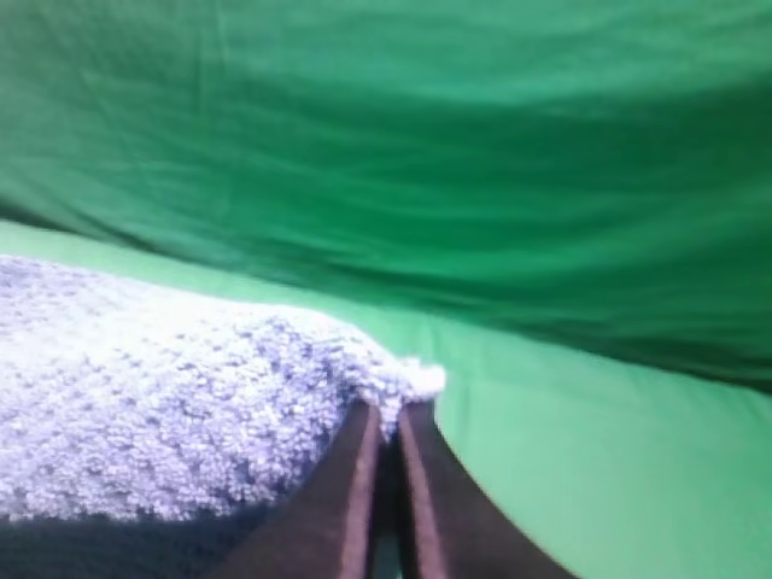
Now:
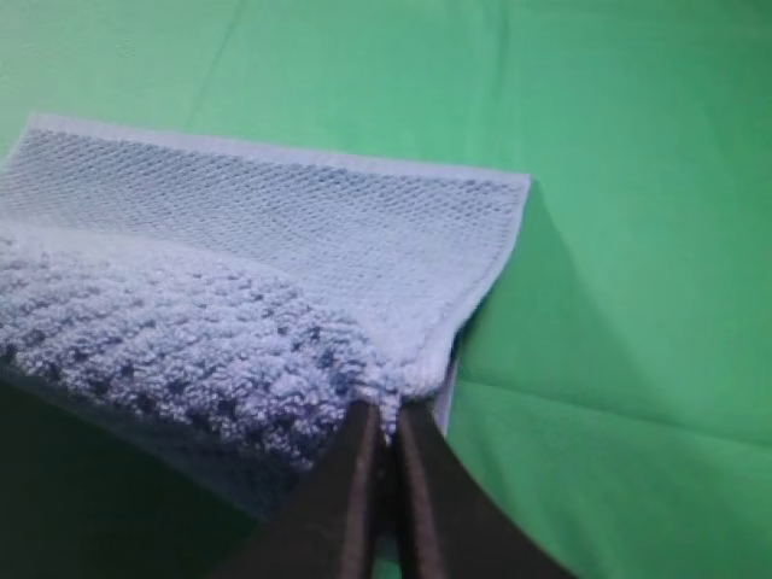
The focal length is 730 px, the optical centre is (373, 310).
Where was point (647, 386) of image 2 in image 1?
out of view
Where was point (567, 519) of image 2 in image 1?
out of view
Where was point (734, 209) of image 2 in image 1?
out of view
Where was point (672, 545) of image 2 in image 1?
out of view
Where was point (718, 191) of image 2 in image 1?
out of view
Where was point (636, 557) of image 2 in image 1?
out of view
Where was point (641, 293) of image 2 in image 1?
out of view
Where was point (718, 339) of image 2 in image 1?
out of view
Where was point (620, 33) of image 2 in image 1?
[560, 448]
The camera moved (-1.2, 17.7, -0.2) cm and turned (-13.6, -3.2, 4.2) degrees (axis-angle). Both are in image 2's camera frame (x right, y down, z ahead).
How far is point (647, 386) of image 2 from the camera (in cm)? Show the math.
Match in image 1: out of view, so can't triangulate
Estimated depth ~ 44.3 cm
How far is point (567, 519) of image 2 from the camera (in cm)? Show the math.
Match in image 1: out of view, so can't triangulate
Estimated depth ~ 41.2 cm
